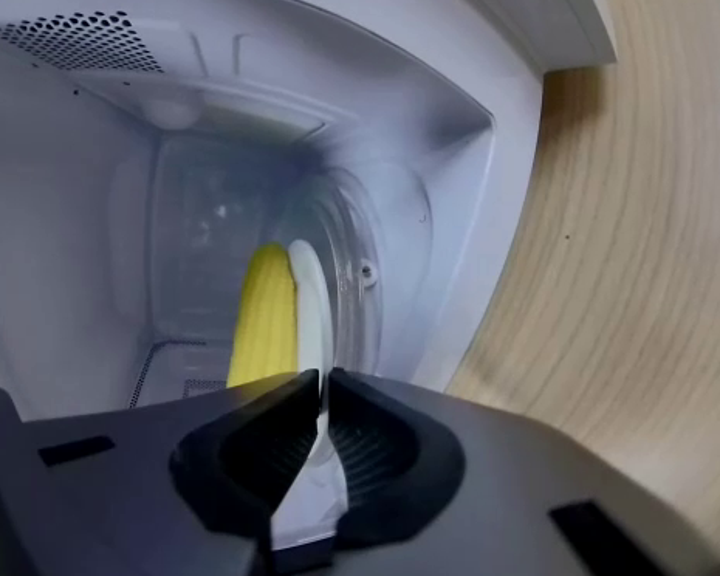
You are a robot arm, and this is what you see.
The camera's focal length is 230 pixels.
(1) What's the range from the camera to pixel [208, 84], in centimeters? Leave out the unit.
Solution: 6.1
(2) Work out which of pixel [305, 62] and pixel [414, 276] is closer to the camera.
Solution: pixel [305, 62]
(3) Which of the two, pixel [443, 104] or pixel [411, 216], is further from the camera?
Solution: pixel [411, 216]
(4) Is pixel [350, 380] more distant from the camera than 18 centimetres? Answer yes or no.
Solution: No
